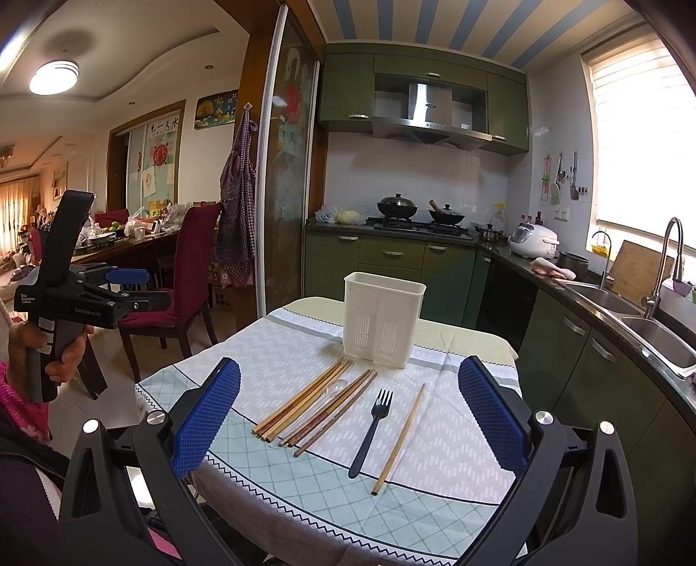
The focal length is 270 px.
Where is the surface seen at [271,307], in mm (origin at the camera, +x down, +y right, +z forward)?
(111, -427, 1493)

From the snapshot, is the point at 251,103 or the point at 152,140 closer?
the point at 251,103

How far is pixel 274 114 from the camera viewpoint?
1.136 m

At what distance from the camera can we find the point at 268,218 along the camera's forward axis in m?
1.288

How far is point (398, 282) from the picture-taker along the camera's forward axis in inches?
19.78

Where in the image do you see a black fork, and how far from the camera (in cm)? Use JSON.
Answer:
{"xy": [373, 429], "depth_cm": 34.5}

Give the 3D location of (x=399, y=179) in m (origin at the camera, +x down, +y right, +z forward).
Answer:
(-0.956, 0.476, 2.208)

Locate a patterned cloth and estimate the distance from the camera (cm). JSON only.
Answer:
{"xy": [457, 457], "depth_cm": 28.8}

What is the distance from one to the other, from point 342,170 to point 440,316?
1.522 metres

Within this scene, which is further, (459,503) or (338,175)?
(338,175)

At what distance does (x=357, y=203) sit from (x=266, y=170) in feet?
4.115

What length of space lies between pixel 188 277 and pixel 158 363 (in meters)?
0.788

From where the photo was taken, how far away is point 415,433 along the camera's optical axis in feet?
1.106

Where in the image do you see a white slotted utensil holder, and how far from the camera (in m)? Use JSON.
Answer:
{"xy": [382, 319], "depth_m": 0.474}

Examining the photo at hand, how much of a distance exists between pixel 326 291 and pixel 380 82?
186.2 centimetres

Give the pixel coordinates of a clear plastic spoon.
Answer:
(336, 386)

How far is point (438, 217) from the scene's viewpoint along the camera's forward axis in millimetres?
1984

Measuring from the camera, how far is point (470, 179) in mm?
2115

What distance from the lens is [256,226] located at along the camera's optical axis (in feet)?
3.945

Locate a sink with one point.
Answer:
(653, 331)

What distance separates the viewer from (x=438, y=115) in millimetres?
1730

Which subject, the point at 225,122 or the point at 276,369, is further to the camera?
the point at 225,122
